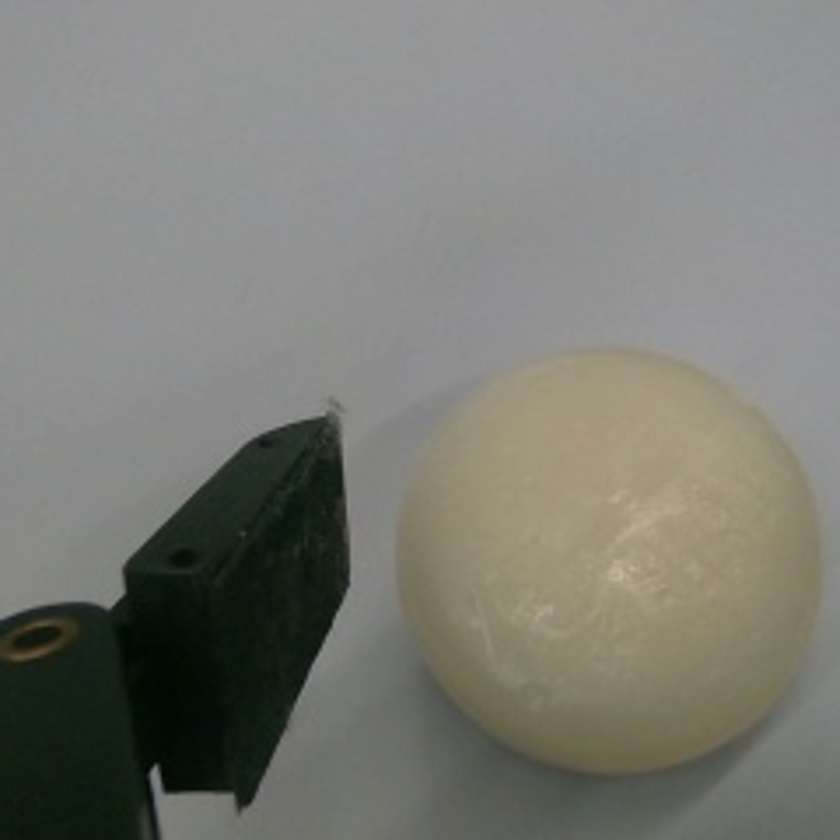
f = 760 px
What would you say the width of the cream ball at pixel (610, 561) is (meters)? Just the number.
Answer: 0.062
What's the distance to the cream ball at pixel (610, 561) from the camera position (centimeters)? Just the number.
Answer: 10.5
